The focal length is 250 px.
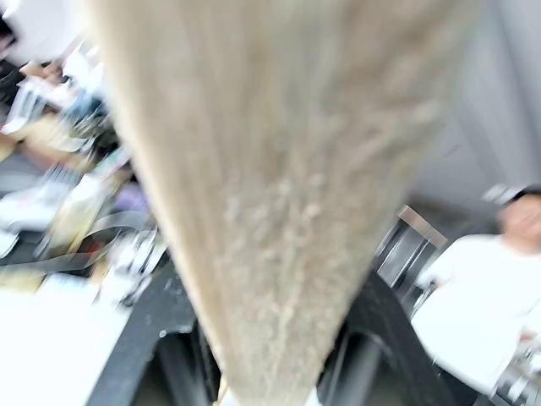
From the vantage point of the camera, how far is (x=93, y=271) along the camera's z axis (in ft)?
2.04

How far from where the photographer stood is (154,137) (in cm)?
3.8

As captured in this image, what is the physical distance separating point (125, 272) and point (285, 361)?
0.69 m

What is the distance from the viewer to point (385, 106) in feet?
0.12

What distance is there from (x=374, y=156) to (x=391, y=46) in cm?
1.4

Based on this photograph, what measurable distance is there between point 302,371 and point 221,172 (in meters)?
0.05

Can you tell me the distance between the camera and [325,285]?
5.0 centimetres

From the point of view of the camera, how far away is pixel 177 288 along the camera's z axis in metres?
0.06

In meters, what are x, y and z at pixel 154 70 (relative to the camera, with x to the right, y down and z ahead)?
(-0.015, -0.019, 0.035)

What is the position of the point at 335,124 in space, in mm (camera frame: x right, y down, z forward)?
(10, -12, 37)

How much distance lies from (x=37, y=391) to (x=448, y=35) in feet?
1.76

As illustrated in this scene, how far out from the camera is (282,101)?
0.04 meters

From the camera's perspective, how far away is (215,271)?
47 millimetres

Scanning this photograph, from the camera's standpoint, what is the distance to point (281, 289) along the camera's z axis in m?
0.05

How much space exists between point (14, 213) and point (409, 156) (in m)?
0.80

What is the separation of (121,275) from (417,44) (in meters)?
0.73

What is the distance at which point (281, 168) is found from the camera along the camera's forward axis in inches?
1.53

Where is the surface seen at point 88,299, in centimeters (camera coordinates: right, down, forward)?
(-38.7, 19.4, 55.1)
